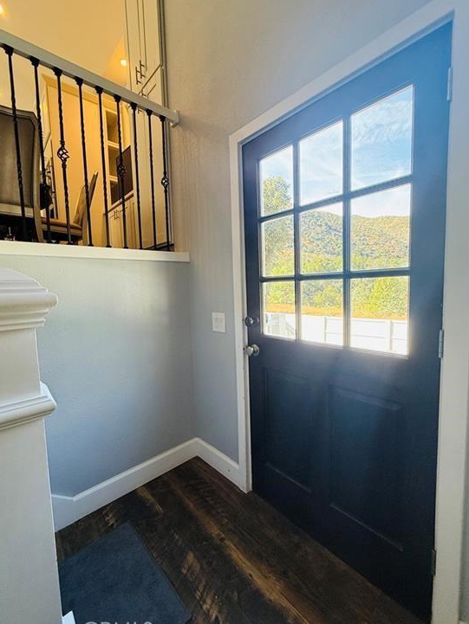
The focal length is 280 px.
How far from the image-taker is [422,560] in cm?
98

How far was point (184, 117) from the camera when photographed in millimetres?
1803

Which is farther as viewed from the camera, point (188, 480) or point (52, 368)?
point (188, 480)

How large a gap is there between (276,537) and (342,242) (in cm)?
139

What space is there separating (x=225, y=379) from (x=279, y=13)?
1.80m

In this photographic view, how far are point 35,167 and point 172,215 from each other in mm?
959

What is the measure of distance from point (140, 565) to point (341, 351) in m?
1.27

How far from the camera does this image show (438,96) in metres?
0.84

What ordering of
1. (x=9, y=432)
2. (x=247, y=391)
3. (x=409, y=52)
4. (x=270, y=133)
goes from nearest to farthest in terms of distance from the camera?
(x=9, y=432), (x=409, y=52), (x=270, y=133), (x=247, y=391)

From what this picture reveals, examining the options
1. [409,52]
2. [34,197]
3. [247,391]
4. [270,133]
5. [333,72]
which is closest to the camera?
[409,52]

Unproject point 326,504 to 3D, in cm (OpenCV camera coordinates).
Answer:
(41, 86, 127)

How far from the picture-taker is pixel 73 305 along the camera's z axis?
1.42 metres

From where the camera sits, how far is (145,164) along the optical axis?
7.91ft

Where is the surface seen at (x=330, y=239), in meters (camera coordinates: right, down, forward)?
(0.40, -0.30, 1.16)

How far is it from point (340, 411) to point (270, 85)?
1483 millimetres

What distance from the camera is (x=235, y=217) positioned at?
149cm

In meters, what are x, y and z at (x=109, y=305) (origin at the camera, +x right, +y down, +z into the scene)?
(-0.69, -0.03, 1.54)

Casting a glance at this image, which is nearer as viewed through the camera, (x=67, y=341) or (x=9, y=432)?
(x=9, y=432)

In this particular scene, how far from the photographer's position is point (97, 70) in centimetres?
355

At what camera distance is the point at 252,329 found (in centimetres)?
152

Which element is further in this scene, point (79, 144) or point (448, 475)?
point (79, 144)

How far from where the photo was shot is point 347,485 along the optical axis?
3.88 ft

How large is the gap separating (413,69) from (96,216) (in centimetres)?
404
